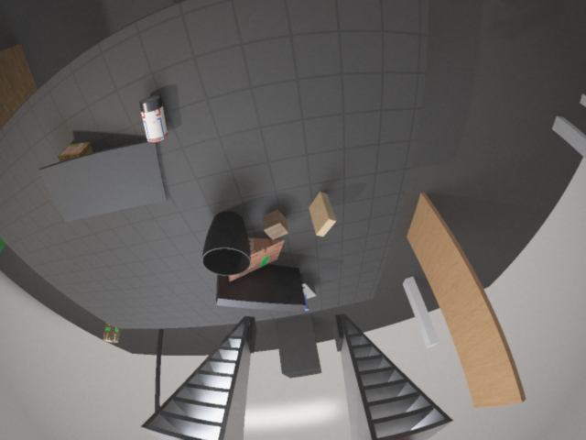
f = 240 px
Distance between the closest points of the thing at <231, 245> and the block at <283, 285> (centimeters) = 6.6
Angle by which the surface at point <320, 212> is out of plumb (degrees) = 0
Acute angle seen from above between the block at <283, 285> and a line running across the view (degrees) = 23
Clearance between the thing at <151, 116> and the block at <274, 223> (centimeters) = 19.6
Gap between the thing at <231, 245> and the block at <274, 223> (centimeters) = 2.6
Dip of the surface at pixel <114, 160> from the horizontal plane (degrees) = 16
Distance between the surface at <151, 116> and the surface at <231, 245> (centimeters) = 19.1
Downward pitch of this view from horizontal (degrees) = 43
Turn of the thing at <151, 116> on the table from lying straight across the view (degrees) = 85
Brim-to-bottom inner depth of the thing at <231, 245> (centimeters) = 7.7
